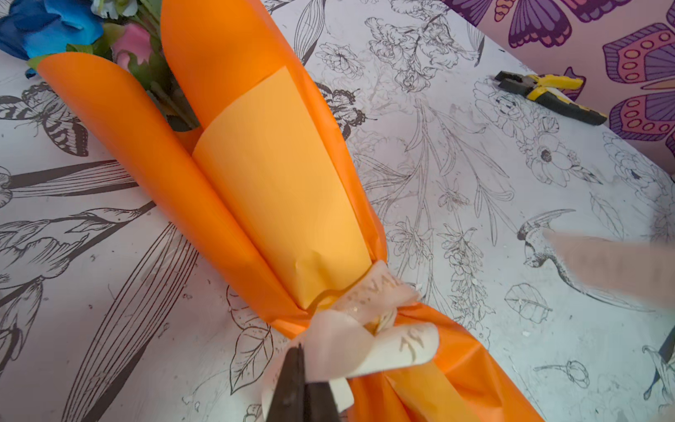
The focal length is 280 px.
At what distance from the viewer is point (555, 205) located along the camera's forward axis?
361 millimetres

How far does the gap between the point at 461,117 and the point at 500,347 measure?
0.833ft

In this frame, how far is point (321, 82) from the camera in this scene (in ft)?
1.062

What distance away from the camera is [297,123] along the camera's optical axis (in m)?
0.133

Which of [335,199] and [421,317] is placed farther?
[421,317]

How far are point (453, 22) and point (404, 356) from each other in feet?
1.785

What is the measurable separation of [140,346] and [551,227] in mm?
403

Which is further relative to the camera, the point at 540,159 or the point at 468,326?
the point at 540,159

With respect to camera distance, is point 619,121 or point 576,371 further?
point 619,121

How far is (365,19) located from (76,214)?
0.420m

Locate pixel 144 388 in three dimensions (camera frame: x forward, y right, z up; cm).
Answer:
(15.4, -11.6, -9.9)

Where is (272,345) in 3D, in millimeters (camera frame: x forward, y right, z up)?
(190, -46, -87)

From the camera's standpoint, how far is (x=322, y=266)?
0.147 meters

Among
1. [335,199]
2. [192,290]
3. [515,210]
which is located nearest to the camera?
[335,199]

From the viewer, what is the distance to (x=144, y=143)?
0.153 m

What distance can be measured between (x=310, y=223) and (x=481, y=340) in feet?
0.636

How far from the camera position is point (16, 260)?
0.155 meters

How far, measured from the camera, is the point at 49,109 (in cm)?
20.1

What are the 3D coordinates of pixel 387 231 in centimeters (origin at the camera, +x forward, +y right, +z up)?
(26.4, 4.3, -1.7)

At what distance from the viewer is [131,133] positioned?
15.2 cm

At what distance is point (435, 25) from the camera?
0.472 m

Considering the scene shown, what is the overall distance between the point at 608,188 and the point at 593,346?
8.77 inches

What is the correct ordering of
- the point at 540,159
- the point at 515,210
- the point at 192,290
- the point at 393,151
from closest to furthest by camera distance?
the point at 192,290
the point at 393,151
the point at 515,210
the point at 540,159
